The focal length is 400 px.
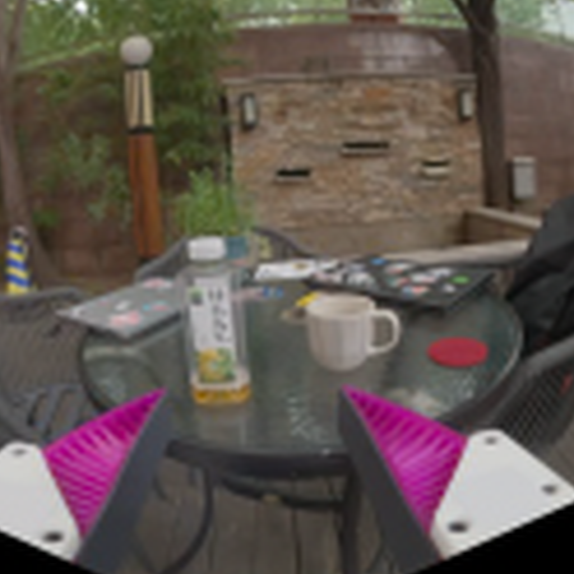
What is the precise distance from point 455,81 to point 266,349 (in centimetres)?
397.3

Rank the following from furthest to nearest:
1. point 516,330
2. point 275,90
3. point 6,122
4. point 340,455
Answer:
point 275,90 → point 6,122 → point 516,330 → point 340,455

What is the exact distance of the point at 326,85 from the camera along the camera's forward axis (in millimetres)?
3365

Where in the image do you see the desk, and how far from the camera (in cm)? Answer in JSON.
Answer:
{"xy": [317, 405], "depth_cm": 45.6}

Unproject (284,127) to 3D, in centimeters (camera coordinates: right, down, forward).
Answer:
(-0.8, -142.8, 344.3)

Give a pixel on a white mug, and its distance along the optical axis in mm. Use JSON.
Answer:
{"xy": [349, 326], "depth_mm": 493}

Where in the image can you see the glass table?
(432, 335)

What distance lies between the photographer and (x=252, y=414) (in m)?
0.45

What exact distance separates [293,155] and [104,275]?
1979mm

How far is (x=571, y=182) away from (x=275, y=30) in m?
3.77

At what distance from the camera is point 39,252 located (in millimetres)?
2843

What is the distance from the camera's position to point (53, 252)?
9.802 feet

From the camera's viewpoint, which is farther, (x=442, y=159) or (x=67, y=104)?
(x=442, y=159)

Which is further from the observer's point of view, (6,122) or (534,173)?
(534,173)

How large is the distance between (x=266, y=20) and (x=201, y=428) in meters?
3.63

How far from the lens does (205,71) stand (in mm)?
2767

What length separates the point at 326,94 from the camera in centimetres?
339.3

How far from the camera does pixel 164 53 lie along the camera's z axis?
8.660 feet

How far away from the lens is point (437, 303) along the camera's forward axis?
672mm

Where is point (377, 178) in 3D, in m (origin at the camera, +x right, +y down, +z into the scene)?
(0.866, -1.007, 3.665)
